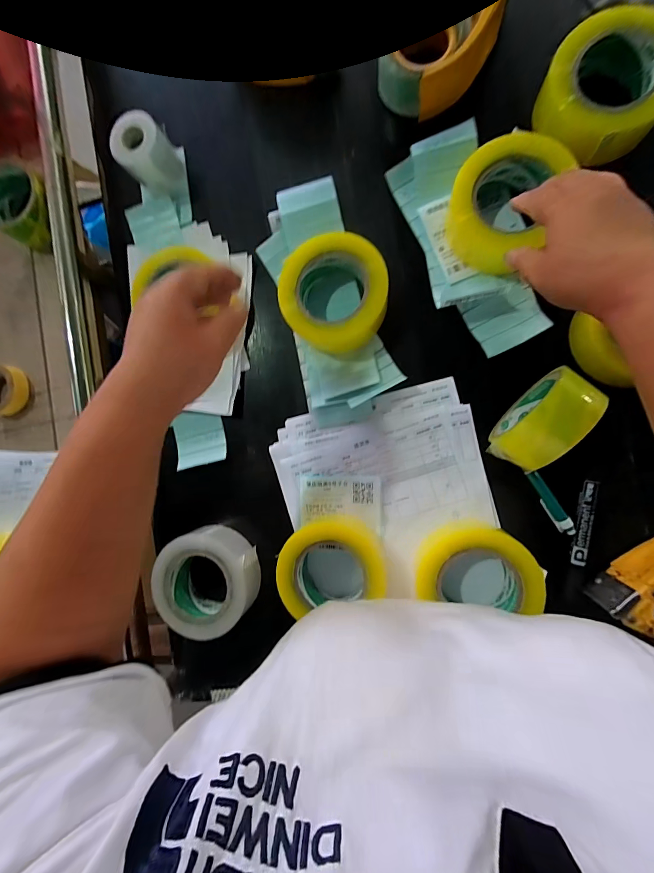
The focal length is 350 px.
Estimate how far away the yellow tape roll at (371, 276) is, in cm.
42.5
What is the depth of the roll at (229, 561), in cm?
46.2
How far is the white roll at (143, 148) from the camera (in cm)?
48.1
